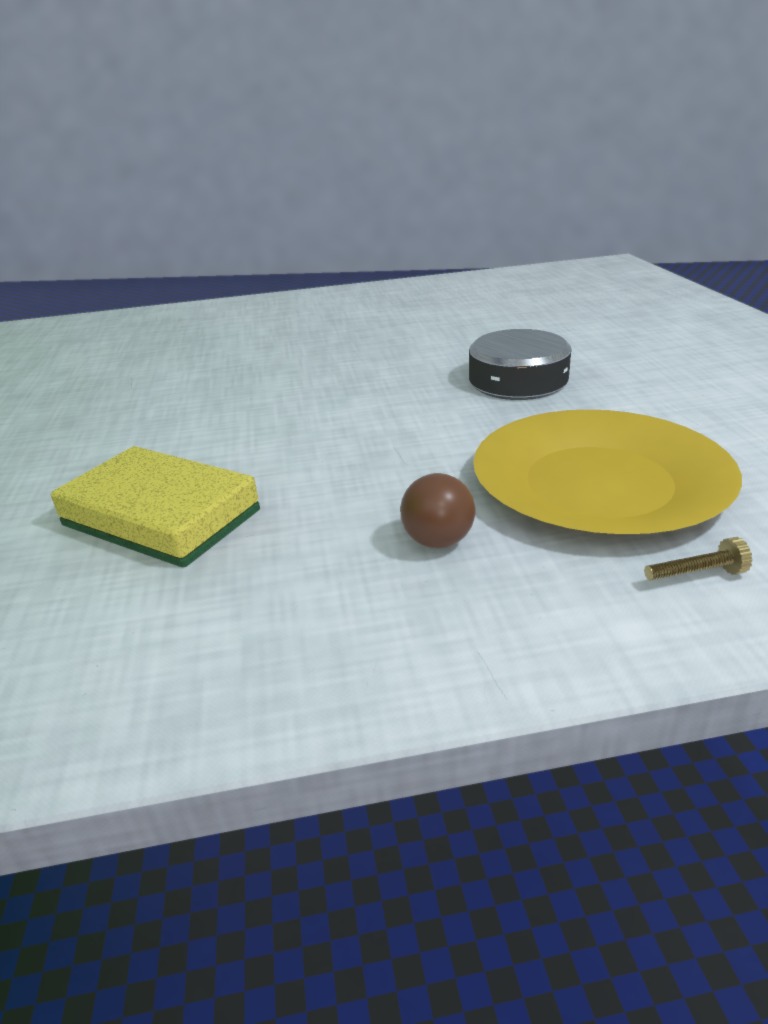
Operator: For the ball at (437, 510) and the plate at (607, 471), whose distance to the camera is larger?
Robot: The plate
Operator: I'd like the distance from the camera to point (263, 51).
Robot: 312.6 cm
Operator: Pick the farther one: the can at (519, 364) or point (752, 456).
Robot: The can at (519, 364)
Operator: Tell me whether the sponge at (157, 504) is closer to the camera than point (725, 232).
Robot: Yes
Operator: what is distance of point (220, 483) to the camera
Robot: 42.5 cm
Operator: Guess how far point (481, 268) is from the lens.
Robot: 348.6 cm
